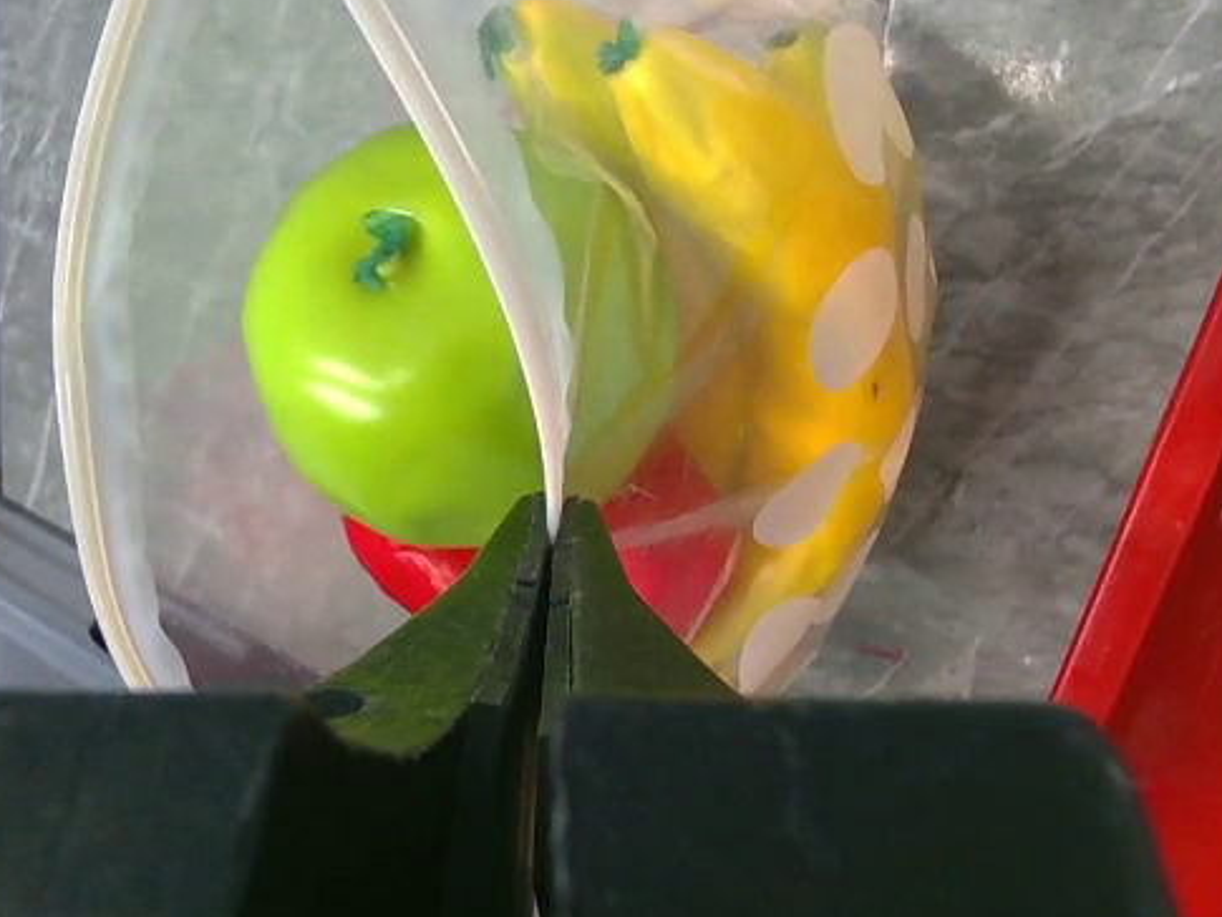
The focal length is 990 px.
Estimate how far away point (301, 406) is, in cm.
15.8
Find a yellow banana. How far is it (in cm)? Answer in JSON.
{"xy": [749, 170], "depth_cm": 16.8}
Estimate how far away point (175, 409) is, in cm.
53.1
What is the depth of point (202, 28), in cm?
47.1
